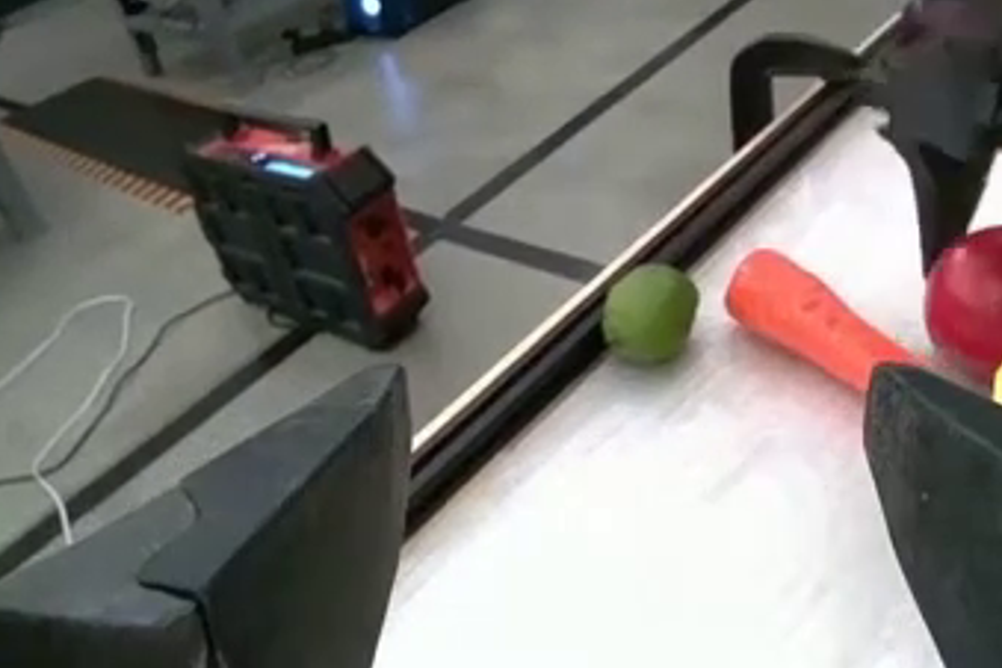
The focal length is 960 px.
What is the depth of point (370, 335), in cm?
189.3
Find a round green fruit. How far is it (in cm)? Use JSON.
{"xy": [648, 314], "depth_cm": 47.6}
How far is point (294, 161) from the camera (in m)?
1.806
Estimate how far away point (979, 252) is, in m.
0.428
